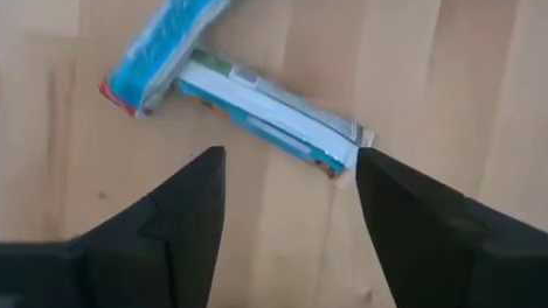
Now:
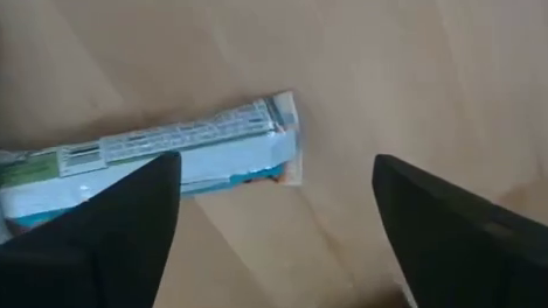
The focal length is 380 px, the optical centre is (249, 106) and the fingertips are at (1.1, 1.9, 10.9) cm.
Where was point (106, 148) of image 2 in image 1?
[260, 82]
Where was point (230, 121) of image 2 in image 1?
[334, 120]
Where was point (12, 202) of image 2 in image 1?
[189, 72]
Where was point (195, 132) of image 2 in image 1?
[313, 110]
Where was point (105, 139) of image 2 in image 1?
[261, 78]
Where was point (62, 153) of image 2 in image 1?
[236, 67]
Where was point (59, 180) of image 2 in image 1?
[225, 78]
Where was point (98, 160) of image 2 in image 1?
[253, 83]
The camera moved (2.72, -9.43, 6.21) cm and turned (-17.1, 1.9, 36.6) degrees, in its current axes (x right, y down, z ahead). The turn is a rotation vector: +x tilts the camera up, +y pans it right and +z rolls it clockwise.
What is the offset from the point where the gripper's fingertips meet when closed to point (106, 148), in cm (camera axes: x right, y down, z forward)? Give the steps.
Same point in image 1: (260, 82)
Lens distortion: small
With the camera's turn undone = (260, 82) rotated by (17.1, -1.9, -36.6) degrees = (194, -28)
Disparity in y = -28 − 148 = -176 px
Pixels from centre = -28 − 106 = -134 px
Depth = (focal length × move down − pixels from centre × move ahead) ÷ disparity = (380 × (-9.43) − (-134) × 6.21) ÷ (-176) = (-3583.4 − (-832.14)) ÷ (-176) = -2751.26 ÷ (-176) = 15.6 cm
Right of the camera = (x − centre x) × depth ÷ focal length = (106 − 249) × 15.6 ÷ 380 = -5.9 cm
Down from the camera = (y − centre y) × depth ÷ focal length = (148 − 106) × 15.6 ÷ 380 = 1.7 cm
Offset = (right, down, depth) − fingertips = (-5.9, 1.7, 15.6) − (1.1, 1.9, 10.9) = (-7.0, -0.2, 4.7) cm
Is that point where the fingertips would close? no
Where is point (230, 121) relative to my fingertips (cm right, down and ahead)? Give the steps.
Same point in image 1: (334, 120)
Lens distortion: small
With the camera's turn undone = (334, 120) rotated by (17.1, -1.9, -36.6) degrees = (281, -41)
Disparity in y = -41 − 121 = -162 px
Pixels from centre = -41 − 106 = -147 px
Depth = (focal length × move down − pixels from centre × move ahead) ÷ disparity = (380 × (-9.43) − (-147) × 6.21) ÷ (-162) = (-3583.4 − (-912.87)) ÷ (-162) = -2670.53 ÷ (-162) = 16.5 cm
Right of the camera = (x − centre x) × depth ÷ focal length = (230 − 249) × 16.5 ÷ 380 = -0.8 cm
Down from the camera = (y − centre y) × depth ÷ focal length = (121 − 106) × 16.5 ÷ 380 = 0.7 cm
Offset = (right, down, depth) − fingertips = (-0.8, 0.7, 16.5) − (1.1, 1.9, 10.9) = (-1.9, -1.2, 5.6) cm
Is that point where the fingertips would close? no
